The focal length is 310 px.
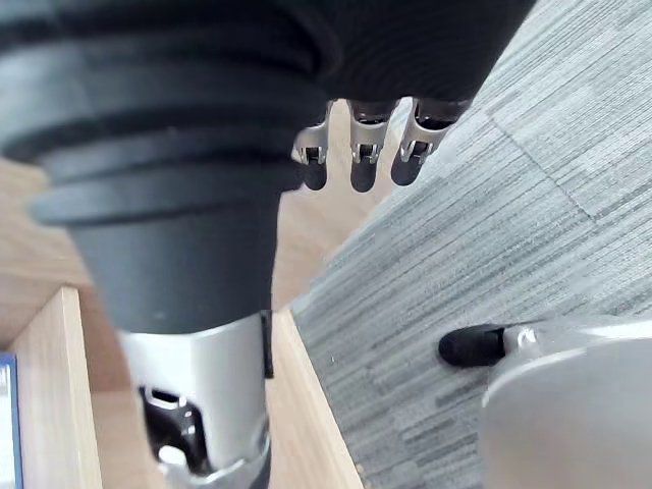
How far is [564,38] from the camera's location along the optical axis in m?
0.606

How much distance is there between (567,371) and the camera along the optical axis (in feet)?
0.612

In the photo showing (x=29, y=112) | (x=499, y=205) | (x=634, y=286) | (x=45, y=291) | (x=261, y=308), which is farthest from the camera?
(x=499, y=205)

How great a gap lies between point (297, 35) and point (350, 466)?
72.6cm

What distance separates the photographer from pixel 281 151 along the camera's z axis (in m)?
0.061

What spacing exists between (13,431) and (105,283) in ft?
1.589

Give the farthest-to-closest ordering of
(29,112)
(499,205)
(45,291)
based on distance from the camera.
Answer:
(499,205)
(45,291)
(29,112)

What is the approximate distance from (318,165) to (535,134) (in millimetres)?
617

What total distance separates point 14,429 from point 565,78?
1.042m

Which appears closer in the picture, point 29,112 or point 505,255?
point 29,112

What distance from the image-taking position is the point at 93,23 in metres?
0.046

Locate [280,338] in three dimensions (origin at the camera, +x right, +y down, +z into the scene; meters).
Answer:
(-0.086, 0.192, 0.725)

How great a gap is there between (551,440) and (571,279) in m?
0.436

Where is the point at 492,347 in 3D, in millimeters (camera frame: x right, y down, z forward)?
(287, 148, 503)

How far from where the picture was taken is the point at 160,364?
67mm

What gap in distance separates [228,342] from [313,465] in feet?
2.213

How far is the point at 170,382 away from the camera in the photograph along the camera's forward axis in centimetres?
6.8

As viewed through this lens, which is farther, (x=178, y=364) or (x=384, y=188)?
(x=384, y=188)

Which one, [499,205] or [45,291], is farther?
[499,205]

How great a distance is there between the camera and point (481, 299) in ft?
1.886

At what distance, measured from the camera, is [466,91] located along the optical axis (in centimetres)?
8.3

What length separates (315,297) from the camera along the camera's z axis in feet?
2.513

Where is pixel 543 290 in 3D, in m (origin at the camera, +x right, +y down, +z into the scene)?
(0.389, 0.057, 0.527)
